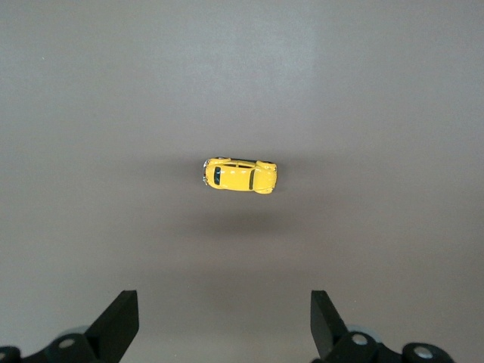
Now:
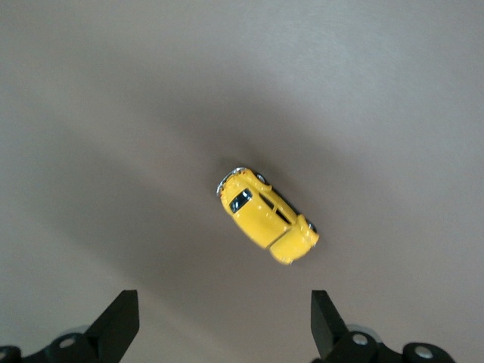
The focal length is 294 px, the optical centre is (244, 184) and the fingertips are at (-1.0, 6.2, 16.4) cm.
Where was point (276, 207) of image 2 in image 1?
[238, 164]
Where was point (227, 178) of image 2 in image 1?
[204, 172]
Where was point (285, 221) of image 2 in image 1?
[247, 168]
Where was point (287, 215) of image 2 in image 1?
[247, 164]
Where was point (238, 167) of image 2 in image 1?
[206, 162]
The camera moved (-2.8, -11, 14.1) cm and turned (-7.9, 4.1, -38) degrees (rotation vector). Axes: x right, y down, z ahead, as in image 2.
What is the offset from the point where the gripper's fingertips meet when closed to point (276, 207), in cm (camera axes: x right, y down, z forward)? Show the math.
Match in image 1: (238, 164)
Lens distortion: small
Corrected for the turn = (238, 164) rotated by (7.9, -4.1, 38) degrees = (245, 119)
Parallax in y = 119 − 207 = -88 px
Pixels from centre = 119 − 184 = -65 px
Depth = (focal length × move down − pixels from centre × move ahead) / parallax = (294 × (-11) − (-65) × 14.1) / (-88) = (-3234 − (-916.5)) / (-88) = -2317.5 / (-88) = 26.3 cm
Right of the camera = (x − centre x) × depth / focal length = (276 − 244) × 26.3 / 294 = 2.9 cm
Down from the camera = (y − centre y) × depth / focal length = (207 − 184) × 26.3 / 294 = 2.1 cm
Offset = (right, down, depth) − fingertips = (2.9, 2.1, 26.3) − (-1.0, 6.2, 16.4) = (3.9, -4.1, 9.9) cm
Between the fingers? no
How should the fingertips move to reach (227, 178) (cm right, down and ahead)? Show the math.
Match in image 1: (204, 172)
Lens distortion: small
Corrected for the turn = (204, 172) rotated by (7.9, -4.1, 38) degrees = (212, 104)
Parallax in y = 104 − 178 = -74 px
Pixels from centre = 104 − 184 = -80 px
Depth = (focal length × move down − pixels from centre × move ahead) / parallax = (294 × (-11) − (-80) × 14.1) / (-74) = (-3234 − (-1128)) / (-74) = -2106 / (-74) = 28.5 cm
Right of the camera = (x − centre x) × depth / focal length = (227 − 244) × 28.5 / 294 = -1.6 cm
Down from the camera = (y − centre y) × depth / focal length = (178 − 184) × 28.5 / 294 = -0.6 cm
Offset = (right, down, depth) − fingertips = (-1.6, -0.6, 28.5) − (-1.0, 6.2, 16.4) = (-0.6, -6.8, 12.1) cm
Between the fingers? no
